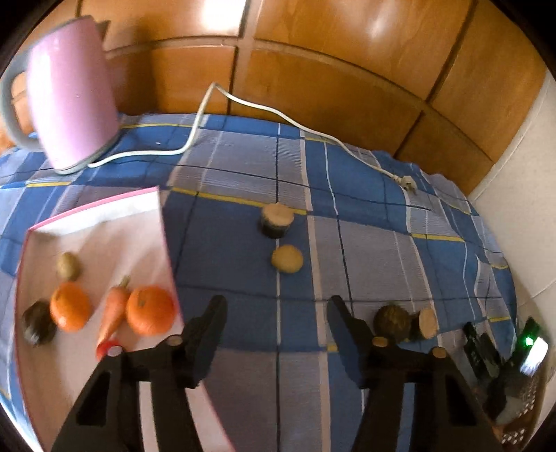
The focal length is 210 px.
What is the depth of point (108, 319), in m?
0.123
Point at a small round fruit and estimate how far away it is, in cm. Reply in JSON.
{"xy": [287, 258], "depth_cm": 19.7}
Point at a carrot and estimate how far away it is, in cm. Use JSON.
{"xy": [113, 311], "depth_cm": 12.6}
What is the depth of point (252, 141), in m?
0.313
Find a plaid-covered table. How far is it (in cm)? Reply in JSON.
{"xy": [243, 223], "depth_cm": 22.9}
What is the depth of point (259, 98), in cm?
34.0
